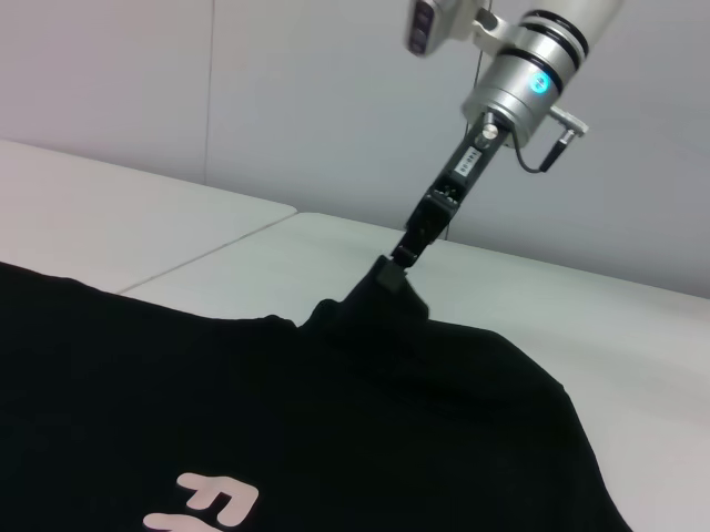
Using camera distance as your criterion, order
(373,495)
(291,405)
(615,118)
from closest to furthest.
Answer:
(373,495)
(291,405)
(615,118)

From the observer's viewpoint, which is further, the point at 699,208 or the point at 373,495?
the point at 699,208

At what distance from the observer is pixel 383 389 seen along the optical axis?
0.48 meters

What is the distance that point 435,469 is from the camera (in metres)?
0.40

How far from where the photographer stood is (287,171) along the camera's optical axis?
3.080 ft

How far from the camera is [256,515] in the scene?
1.139 feet

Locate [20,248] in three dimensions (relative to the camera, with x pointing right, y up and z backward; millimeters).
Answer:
(-312, 20, -652)

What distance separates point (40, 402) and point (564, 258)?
66.0 cm

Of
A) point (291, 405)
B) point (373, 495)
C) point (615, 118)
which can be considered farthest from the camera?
point (615, 118)

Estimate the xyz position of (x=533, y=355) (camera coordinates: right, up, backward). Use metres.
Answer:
(0.158, -0.073, -0.579)

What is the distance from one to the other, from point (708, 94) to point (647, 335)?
0.31 meters

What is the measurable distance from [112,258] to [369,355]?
296 millimetres

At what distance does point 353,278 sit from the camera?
2.277 ft

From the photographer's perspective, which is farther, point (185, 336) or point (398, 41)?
point (398, 41)

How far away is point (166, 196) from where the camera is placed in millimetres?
889

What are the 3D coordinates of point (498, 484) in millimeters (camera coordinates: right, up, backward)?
(88, -125, -394)

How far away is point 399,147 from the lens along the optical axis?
0.89 metres

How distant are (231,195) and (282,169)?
8.0 cm

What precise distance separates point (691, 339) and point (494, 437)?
33.0 cm

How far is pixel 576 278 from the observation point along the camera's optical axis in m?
0.80

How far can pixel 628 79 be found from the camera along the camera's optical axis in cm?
79.3

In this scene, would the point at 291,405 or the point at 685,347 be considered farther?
the point at 685,347

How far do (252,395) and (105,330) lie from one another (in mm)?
138
